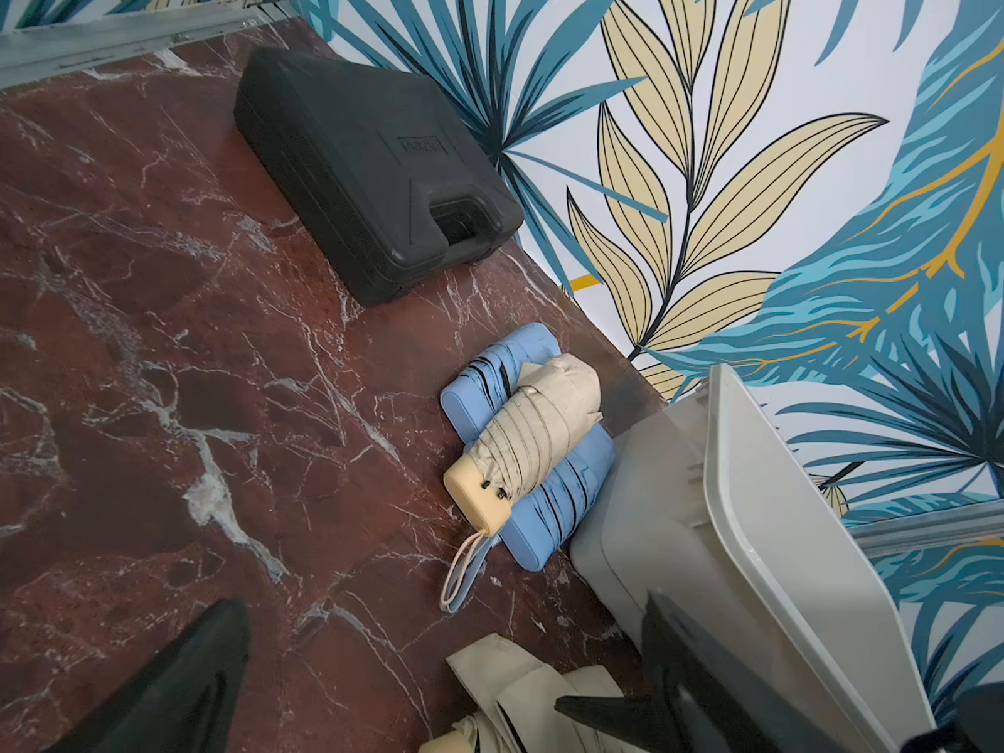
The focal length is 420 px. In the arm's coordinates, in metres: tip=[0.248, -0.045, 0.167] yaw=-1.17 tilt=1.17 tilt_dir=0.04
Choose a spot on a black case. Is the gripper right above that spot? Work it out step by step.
Black case: pixel (373, 158)
Where the gripper would land: (223, 641)
Error right in the image ≈ 0.012 m
Error up in the image ≈ 0.301 m
Image right, in the arm's axes = (cos(yaw), sin(yaw)) = (cos(-1.17), sin(-1.17)) = (0.390, -0.921)
Image up, in the arm's axes = (-sin(yaw), cos(yaw)) = (0.921, 0.390)
Move = error right × image right + error up × image up = 0.012 × (0.390, -0.921) + 0.301 × (0.921, 0.390) = (0.282, 0.106) m
Target = tip + move = (0.248, -0.045) + (0.282, 0.106) = (0.530, 0.061) m
Distance to move = √(0.282² + 0.106²) = 0.301 m
Lined up (within 0.02 m)? 0.301 ≥ 0.02, so no
